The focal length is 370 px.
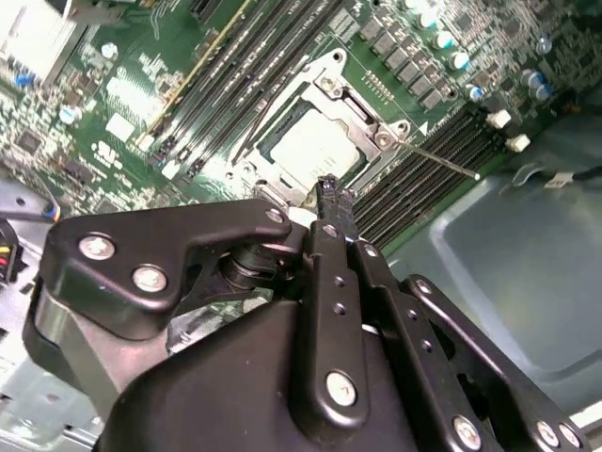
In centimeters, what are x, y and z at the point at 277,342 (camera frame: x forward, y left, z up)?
(7.7, 0.5, -2.4)

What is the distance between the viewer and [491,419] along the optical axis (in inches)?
3.66

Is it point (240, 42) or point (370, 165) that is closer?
point (240, 42)

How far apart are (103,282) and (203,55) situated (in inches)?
6.73

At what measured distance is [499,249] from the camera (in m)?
0.200

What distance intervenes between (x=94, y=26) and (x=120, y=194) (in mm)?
97

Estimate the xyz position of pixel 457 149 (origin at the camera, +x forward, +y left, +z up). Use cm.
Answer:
(22.6, -9.6, 4.5)

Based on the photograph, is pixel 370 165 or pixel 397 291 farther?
pixel 370 165

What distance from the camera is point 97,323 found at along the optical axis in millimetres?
68

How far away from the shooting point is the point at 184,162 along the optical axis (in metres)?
0.220

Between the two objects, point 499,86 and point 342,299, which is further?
point 499,86

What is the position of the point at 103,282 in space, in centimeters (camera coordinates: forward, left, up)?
(6.5, 3.4, -1.0)

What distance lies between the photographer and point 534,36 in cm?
19.9

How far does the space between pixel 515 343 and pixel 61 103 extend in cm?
26.5

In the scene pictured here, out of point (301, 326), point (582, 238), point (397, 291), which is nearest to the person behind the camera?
point (301, 326)

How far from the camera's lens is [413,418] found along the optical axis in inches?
2.87

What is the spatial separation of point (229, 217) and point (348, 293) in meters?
0.039

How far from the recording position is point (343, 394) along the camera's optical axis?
0.208 ft

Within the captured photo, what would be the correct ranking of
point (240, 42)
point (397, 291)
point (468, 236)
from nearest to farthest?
point (397, 291) → point (240, 42) → point (468, 236)

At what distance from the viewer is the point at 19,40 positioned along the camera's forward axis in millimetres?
190

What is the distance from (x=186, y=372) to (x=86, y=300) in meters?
0.023

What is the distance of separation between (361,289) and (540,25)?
186 mm

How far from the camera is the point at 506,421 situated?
3.45 inches
